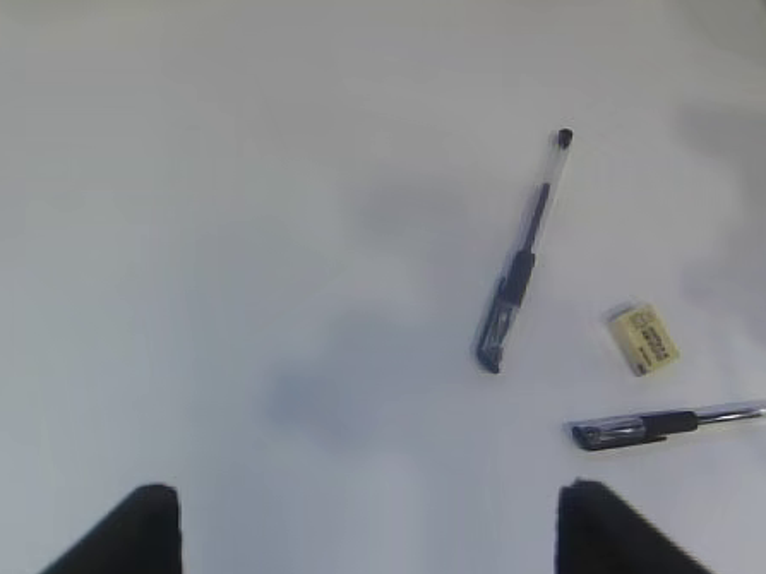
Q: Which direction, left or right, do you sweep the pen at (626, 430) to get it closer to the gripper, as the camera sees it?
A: left
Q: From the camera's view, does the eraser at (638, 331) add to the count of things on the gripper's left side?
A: no
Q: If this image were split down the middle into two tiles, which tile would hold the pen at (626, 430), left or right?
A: right
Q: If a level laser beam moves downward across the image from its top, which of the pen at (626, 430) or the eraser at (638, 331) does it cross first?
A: the eraser
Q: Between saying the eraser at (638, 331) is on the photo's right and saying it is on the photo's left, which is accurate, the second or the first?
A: the first
